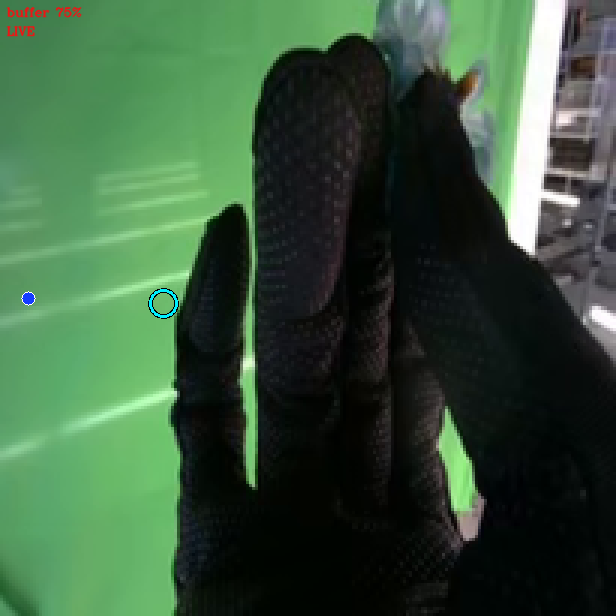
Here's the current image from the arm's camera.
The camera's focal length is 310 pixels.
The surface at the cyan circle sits 44.9 cm from the camera.
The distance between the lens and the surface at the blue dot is 37.4 cm.
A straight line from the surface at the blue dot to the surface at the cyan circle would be 14.9 cm long.
